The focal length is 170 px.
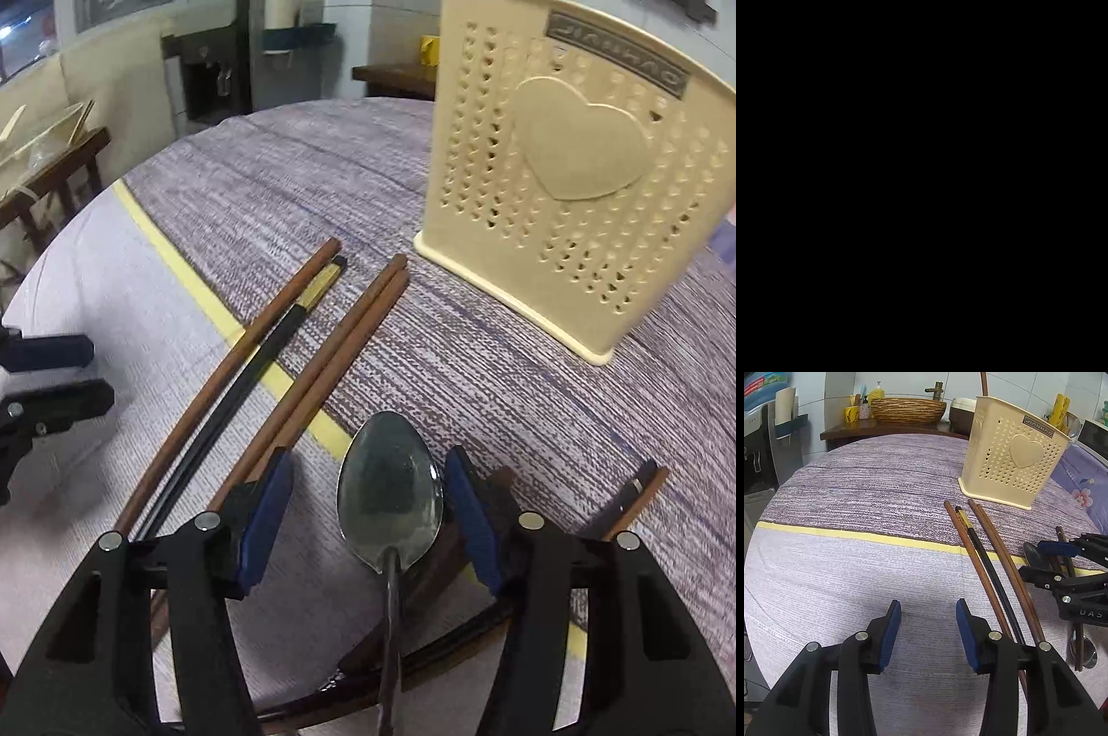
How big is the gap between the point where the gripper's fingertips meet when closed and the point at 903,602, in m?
0.019

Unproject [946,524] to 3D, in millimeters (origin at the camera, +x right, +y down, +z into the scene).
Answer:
(23, -34, 193)

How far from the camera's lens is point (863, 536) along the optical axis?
0.166 m

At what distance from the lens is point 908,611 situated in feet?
0.414

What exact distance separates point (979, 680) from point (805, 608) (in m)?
0.148

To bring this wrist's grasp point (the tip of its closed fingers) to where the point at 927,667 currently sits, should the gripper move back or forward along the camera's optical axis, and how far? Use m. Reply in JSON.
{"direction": "back", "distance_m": 0.028}

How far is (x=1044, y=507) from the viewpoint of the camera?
277 millimetres

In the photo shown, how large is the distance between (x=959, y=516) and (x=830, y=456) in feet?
1.064

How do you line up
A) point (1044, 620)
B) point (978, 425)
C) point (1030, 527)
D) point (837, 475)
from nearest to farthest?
point (1044, 620) → point (978, 425) → point (1030, 527) → point (837, 475)

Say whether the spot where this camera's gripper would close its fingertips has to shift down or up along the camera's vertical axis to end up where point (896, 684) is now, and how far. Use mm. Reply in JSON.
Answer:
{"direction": "down", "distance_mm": 48}

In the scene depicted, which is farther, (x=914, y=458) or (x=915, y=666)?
(x=914, y=458)

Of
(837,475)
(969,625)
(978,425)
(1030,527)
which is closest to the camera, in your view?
(969,625)

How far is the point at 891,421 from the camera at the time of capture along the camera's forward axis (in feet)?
1.965

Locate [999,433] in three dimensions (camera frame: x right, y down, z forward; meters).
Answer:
(0.089, -0.149, 0.158)

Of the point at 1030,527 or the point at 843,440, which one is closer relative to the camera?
the point at 1030,527

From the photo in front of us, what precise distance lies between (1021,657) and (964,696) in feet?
0.206

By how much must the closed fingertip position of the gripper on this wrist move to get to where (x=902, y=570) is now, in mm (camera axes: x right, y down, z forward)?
(-22, -25, 19)

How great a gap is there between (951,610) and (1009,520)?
163 millimetres

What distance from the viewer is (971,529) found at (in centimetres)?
18.6

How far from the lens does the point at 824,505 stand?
7.50 inches

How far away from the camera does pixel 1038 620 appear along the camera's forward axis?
0.129m

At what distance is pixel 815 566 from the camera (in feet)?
0.447

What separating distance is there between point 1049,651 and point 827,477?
1.130 ft

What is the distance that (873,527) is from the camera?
0.176 m

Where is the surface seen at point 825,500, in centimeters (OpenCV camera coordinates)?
(-13.7, -7.4, 19.7)

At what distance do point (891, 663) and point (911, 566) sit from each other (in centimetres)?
8.3

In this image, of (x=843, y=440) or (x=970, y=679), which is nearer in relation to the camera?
(x=970, y=679)
